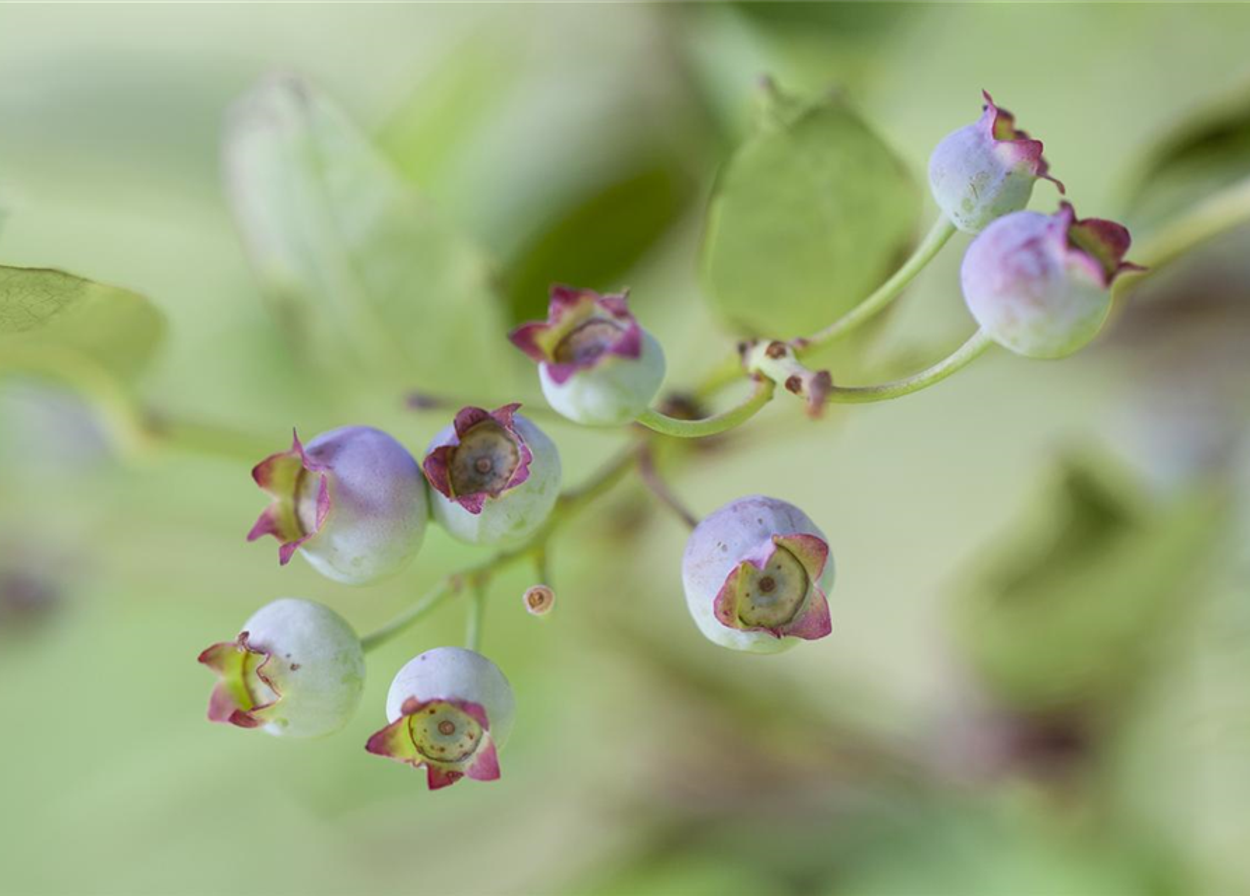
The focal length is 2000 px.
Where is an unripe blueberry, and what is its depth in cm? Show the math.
Pixel: (345, 504)
Edge pixels: (252, 478), (424, 522)
Span in pixels = sqrt((424 - 252)**2 + (522 - 478)**2) = 178 px
Real span ~ 1.0 cm
Depth = focal length * real span / span in pixels = 2000 * 1.0 / 178 = 11.2 cm
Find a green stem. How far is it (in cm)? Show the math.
Pixel: (503, 556)
Edge pixels: (366, 648), (634, 458)
Span in pixels = sqrt((634 - 366)**2 + (648 - 458)**2) = 329 px
Real span ~ 2.1 cm
Depth = focal length * real span / span in pixels = 2000 * 2.1 / 329 = 12.8 cm
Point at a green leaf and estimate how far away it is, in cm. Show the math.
Pixel: (354, 248)
Edge pixels: (237, 105), (466, 382)
Span in pixels = sqrt((466 - 237)**2 + (382 - 105)**2) = 359 px
Real span ~ 2.8 cm
Depth = focal length * real span / span in pixels = 2000 * 2.8 / 359 = 15.6 cm
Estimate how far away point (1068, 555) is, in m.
0.183
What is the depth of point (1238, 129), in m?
0.156
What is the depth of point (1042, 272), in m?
0.107
